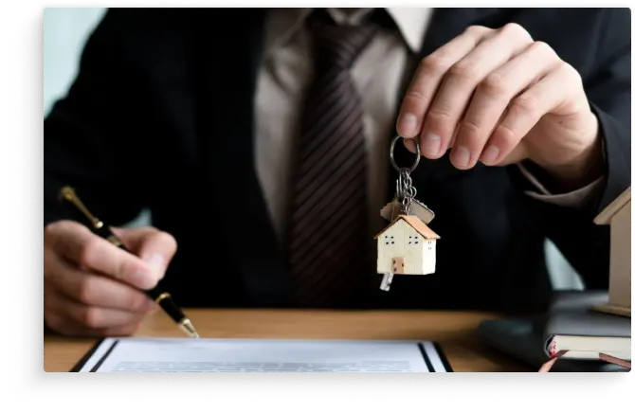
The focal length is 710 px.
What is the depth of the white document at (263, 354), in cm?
59.4
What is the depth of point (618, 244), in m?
0.61
